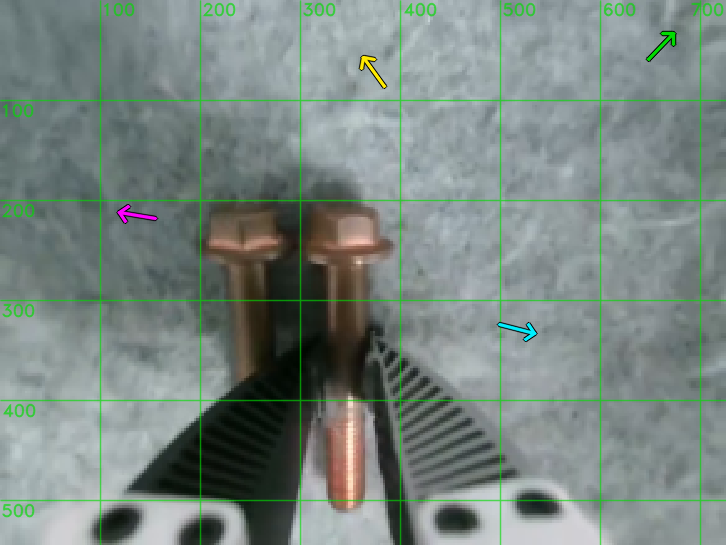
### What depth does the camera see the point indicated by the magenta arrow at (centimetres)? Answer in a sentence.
The point indicated by the magenta arrow has a depth from the camera of 11.5 cm.

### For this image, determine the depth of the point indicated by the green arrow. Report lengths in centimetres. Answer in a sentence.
Looking through the camera, the point indicated by the green arrow is about 10.5 cm away.

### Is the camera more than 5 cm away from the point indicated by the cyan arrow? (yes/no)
Yes.

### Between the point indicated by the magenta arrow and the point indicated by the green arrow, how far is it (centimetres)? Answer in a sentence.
distance from the point indicated by the green arrow to the point indicated by the magenta arrow is roughly 12.4 cm

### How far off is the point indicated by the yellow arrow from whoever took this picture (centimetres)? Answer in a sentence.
In this image, the depth of the point indicated by the yellow arrow is roughly 10.7 cm.

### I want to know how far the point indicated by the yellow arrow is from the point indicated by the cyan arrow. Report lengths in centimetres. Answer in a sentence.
The 3D distance between the point indicated by the yellow arrow and the point indicated by the cyan arrow comes to 7.3 cm.

